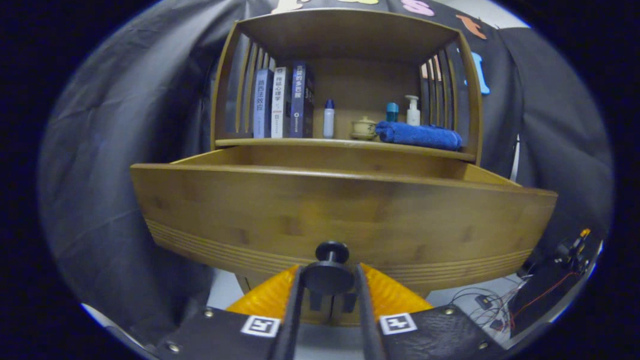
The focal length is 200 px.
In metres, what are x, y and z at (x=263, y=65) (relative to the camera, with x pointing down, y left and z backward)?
(-0.426, 0.184, -0.512)

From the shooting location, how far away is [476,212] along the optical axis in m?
0.12

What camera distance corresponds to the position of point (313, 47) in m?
0.53

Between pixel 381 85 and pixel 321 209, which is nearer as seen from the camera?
pixel 321 209

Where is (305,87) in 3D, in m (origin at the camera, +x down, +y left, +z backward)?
(-0.308, 0.045, -0.511)

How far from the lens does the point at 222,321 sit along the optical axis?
0.181 feet

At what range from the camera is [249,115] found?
0.50m

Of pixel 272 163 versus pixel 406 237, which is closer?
pixel 406 237

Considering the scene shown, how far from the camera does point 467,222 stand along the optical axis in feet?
0.40

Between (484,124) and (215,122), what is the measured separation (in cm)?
103.4

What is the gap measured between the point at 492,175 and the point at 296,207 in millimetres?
287

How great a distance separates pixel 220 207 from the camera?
0.15 metres

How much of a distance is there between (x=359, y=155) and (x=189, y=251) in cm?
31.7

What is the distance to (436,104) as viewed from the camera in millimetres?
469

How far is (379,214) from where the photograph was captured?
13.0 centimetres

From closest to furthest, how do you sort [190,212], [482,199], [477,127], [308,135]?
1. [482,199]
2. [190,212]
3. [477,127]
4. [308,135]

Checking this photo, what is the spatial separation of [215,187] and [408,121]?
1.978 feet

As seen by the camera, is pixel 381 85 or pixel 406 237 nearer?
pixel 406 237

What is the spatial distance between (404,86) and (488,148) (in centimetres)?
54.1

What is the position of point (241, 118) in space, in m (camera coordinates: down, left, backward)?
(-0.189, 0.206, -0.466)

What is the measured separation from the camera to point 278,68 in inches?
19.34

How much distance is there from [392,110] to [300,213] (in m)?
0.55

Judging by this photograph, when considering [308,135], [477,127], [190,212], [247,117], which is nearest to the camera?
[190,212]
